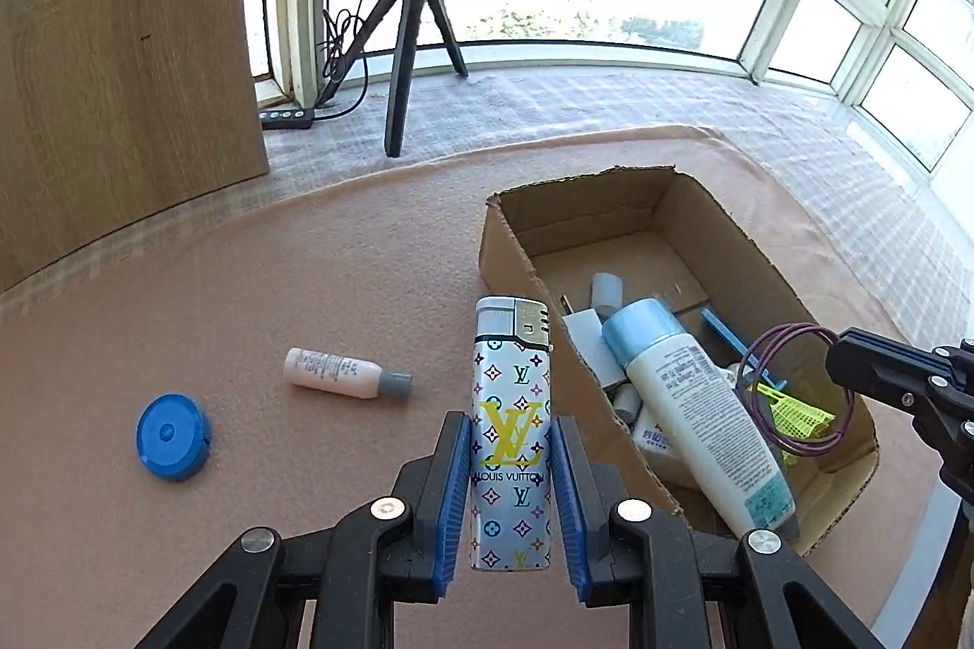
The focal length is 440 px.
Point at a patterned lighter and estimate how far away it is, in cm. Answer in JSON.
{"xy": [513, 507], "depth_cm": 11.0}
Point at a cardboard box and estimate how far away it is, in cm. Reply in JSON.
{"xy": [650, 226], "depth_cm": 34.7}
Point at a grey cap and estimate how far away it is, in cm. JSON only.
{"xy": [395, 385], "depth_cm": 22.3}
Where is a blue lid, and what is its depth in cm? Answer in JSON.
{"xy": [172, 436], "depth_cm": 17.8}
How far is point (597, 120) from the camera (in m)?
0.466
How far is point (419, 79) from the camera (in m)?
0.460
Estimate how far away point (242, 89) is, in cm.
26.4
